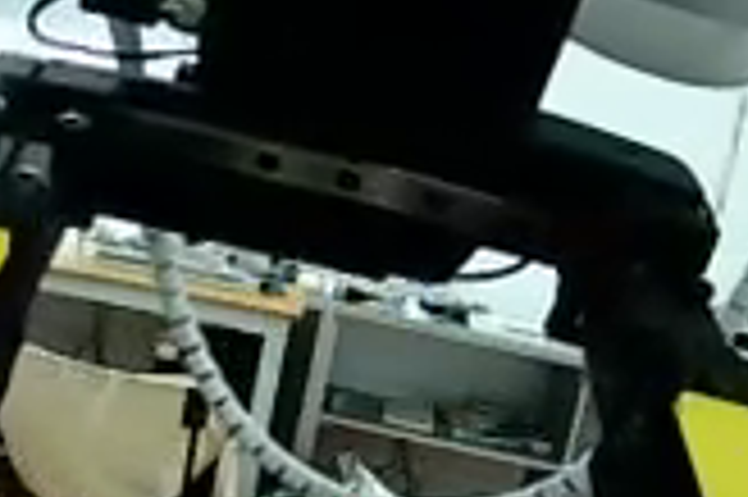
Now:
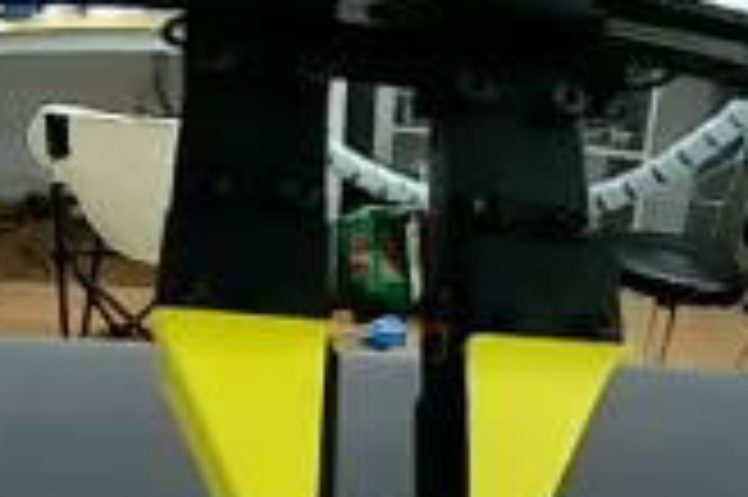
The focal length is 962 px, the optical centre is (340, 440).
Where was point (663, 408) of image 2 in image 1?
out of view
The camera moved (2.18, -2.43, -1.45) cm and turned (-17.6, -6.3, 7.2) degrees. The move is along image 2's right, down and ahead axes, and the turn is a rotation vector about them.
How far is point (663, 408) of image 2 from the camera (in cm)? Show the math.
Same point in image 1: out of view, so can't triangulate
Depth ≈ 57.7 cm
